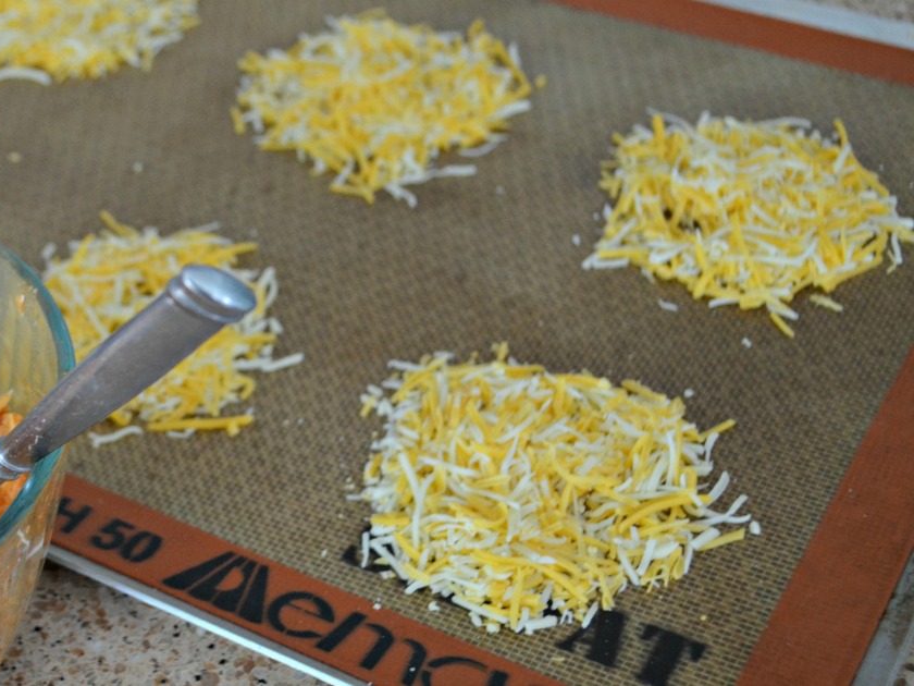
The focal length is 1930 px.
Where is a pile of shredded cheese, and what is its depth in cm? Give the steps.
Position in the image: (535, 489)
Opposite edges: (367, 469), (755, 524)
Apparent span = sqrt((755 - 367)**2 + (524 - 469)**2) = 392 px
Actual span ~ 10.0 cm
Depth = focal length * actual span / apparent span = 1930 * 10.0 / 392 = 49.2 cm
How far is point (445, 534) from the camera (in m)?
0.486
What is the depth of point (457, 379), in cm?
53.4
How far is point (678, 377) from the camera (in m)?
0.537
